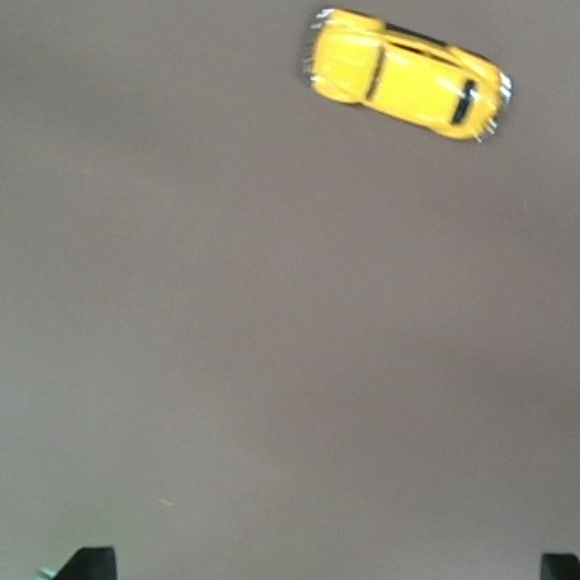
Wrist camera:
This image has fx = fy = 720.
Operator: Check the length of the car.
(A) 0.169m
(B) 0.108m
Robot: (B) 0.108m
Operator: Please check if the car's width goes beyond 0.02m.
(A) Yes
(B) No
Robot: (A) Yes
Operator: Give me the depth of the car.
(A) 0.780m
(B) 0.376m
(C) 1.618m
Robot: (B) 0.376m
